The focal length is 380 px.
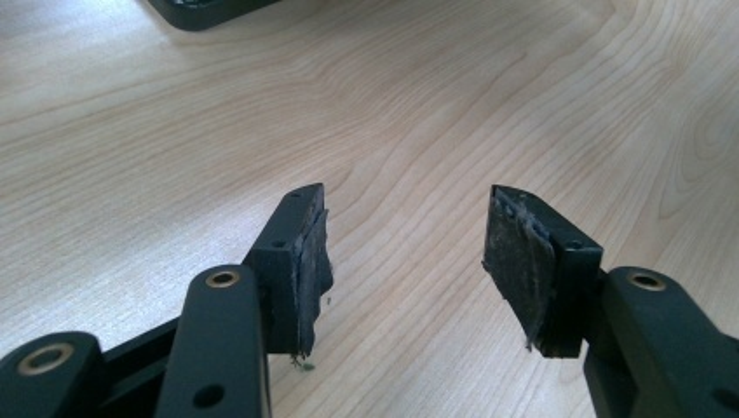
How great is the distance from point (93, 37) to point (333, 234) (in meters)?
0.132

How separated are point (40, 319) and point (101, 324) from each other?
17mm

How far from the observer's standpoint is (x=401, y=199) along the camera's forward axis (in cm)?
17.2

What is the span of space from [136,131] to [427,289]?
5.26 inches

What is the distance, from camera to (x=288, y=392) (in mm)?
128

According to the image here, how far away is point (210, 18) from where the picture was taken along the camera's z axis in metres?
0.173

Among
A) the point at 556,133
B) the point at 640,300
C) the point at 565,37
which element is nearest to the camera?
the point at 640,300

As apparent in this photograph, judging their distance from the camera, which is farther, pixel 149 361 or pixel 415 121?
pixel 415 121

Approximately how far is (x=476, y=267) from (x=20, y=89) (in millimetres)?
195

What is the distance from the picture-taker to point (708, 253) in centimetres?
22.0

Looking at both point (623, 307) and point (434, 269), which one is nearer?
point (623, 307)

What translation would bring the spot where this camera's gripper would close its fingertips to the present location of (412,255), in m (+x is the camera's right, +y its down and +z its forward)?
(0.008, 0.014, 0.050)

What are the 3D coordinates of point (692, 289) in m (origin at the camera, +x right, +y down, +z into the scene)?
(0.177, 0.045, 0.204)

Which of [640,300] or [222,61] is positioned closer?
[640,300]

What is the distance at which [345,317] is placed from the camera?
0.144 meters

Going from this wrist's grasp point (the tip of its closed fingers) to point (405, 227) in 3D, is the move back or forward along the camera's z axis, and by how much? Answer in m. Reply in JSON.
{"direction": "forward", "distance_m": 0.054}

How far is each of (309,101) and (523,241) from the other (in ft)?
0.411

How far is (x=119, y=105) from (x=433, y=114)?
142 millimetres

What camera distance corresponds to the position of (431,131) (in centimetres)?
19.2

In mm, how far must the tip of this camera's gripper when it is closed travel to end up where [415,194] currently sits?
65

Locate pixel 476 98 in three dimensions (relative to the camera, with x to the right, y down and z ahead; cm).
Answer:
(6.1, -6.2, 21.2)

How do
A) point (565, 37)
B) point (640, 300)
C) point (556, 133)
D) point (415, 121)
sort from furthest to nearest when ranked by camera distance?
point (565, 37), point (556, 133), point (415, 121), point (640, 300)

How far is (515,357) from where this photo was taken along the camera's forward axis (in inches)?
6.21

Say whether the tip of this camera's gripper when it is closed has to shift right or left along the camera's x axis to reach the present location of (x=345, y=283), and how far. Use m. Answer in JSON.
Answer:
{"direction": "left", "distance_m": 0.019}

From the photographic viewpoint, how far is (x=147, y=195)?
14.0 cm

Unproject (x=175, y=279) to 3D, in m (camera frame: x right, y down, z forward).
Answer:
(-0.068, 0.025, 0.132)

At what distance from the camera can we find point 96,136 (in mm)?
143
